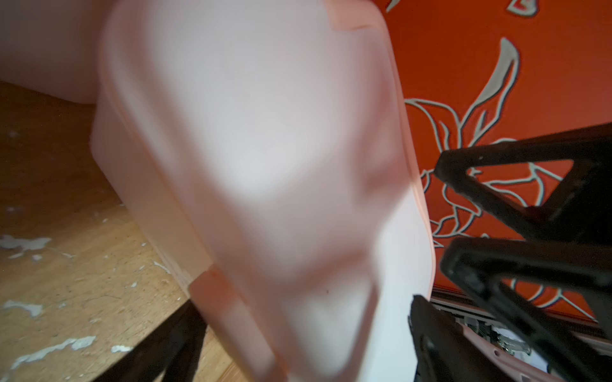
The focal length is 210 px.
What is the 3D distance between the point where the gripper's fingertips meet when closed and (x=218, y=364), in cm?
16.4

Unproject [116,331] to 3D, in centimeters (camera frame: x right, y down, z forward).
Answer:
(-13.1, 9.3, 14.5)

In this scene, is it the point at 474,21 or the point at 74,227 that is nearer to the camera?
the point at 74,227

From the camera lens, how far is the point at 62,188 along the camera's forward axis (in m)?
0.13

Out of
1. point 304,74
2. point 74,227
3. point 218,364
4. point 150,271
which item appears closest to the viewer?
point 304,74

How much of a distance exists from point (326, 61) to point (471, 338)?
0.30 m

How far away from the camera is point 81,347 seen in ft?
0.43

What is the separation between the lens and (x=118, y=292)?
0.15 metres

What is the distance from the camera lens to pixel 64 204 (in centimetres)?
13.1

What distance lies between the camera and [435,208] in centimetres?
50.6

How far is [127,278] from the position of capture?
151mm

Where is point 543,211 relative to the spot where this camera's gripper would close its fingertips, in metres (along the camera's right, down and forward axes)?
(0.133, -0.036, 0.027)

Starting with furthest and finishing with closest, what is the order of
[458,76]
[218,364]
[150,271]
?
[458,76] → [218,364] → [150,271]

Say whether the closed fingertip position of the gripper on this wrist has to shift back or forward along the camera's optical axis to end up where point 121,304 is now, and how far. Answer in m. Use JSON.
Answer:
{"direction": "forward", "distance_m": 0.052}

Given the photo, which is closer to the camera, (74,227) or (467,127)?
(74,227)

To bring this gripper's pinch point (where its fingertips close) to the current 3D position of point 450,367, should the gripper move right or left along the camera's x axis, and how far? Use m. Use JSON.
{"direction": "right", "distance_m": 0.046}

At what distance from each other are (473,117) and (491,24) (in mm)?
134

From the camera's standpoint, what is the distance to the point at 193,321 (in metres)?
0.09

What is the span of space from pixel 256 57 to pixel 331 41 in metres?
0.03

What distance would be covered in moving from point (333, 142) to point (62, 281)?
7.03 inches

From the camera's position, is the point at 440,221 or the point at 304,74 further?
the point at 440,221

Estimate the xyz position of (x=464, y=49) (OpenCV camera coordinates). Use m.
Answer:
(0.263, -0.215, 0.364)

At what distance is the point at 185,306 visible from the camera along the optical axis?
0.08 meters

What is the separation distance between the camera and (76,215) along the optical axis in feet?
0.44

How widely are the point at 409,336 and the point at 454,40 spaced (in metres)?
0.43

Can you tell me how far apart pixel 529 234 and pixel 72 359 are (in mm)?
278

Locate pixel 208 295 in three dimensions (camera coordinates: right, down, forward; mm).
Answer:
(-38, 39, 80)
